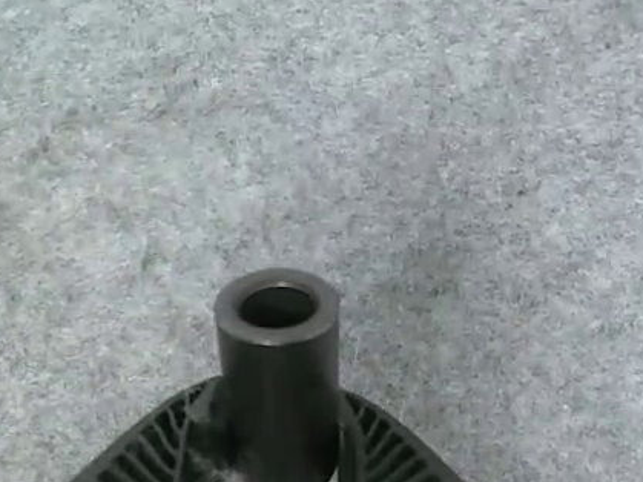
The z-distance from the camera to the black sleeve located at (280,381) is 110 millimeters.
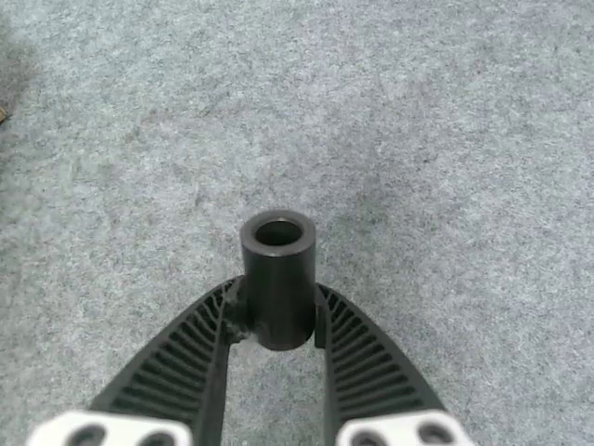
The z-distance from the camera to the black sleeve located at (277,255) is 107 millimeters.
